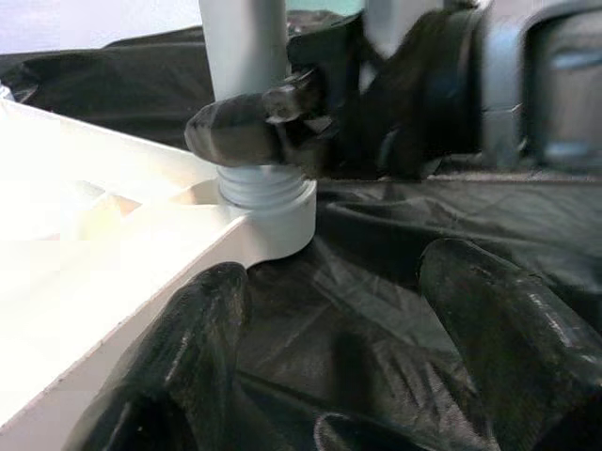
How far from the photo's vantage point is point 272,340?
0.495ft

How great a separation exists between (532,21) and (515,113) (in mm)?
22

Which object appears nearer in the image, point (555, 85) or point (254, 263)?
point (555, 85)

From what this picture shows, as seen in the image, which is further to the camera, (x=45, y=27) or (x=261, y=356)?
(x=45, y=27)

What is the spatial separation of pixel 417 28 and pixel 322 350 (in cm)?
11.3

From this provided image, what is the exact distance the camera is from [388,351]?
14.4cm

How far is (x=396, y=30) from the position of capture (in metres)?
0.11

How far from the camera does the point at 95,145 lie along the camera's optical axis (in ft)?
0.78

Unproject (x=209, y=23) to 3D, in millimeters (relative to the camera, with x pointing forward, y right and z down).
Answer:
(137, -34, -74)

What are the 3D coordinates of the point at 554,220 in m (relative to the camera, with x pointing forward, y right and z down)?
(0.200, 0.131, -0.003)

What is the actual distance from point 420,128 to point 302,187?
0.225 feet

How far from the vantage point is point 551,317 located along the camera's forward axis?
61 millimetres

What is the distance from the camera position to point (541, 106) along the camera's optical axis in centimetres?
9.7

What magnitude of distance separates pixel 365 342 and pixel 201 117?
0.11 meters

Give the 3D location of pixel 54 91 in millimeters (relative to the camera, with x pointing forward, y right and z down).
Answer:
(386, -253, -137)

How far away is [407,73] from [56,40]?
61.4 cm

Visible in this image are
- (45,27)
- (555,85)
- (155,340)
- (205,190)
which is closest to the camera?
(155,340)

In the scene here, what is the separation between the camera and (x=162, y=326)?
67 mm

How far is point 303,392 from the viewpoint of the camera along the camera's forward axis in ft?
0.44

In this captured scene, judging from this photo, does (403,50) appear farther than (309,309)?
No

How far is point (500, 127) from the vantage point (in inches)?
4.11

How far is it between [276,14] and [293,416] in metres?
0.14

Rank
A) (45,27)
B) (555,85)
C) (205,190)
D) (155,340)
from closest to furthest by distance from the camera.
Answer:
(155,340) < (555,85) < (205,190) < (45,27)
